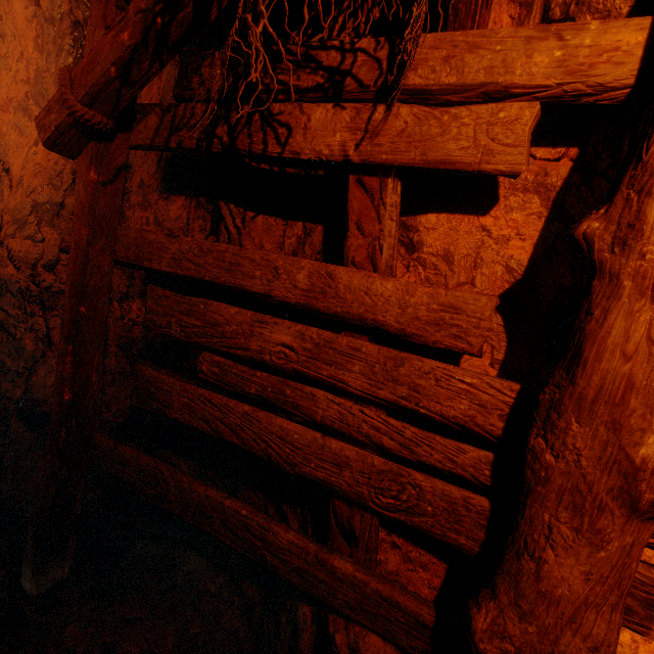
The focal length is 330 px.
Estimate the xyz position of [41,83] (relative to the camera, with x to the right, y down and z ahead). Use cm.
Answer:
(-269, -230, 308)

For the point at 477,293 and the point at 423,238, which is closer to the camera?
the point at 477,293

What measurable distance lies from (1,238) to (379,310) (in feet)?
11.8

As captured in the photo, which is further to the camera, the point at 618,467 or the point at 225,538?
the point at 225,538

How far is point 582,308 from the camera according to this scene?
1023mm

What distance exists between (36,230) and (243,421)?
2.73 m

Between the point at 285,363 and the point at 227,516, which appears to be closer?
the point at 285,363

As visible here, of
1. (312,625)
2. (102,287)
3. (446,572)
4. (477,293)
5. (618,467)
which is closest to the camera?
(618,467)

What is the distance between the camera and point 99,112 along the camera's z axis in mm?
1651

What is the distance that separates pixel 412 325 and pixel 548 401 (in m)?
0.53

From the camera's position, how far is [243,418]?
1.71 m

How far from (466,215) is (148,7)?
166 cm

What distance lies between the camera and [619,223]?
94 centimetres

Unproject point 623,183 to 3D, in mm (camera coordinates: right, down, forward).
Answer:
(863, -417, 950)

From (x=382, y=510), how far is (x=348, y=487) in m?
0.17

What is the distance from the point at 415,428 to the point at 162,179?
2375 mm

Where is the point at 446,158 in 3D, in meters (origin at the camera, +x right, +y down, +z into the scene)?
(0.48, -0.67, 1.31)

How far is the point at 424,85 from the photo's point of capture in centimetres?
133

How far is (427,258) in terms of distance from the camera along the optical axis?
1.58 m

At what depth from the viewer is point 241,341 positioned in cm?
170

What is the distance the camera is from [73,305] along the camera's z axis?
6.10 ft

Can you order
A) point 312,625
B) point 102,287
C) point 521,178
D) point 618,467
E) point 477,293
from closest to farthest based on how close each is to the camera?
1. point 618,467
2. point 477,293
3. point 521,178
4. point 312,625
5. point 102,287

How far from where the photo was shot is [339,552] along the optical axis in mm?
1607
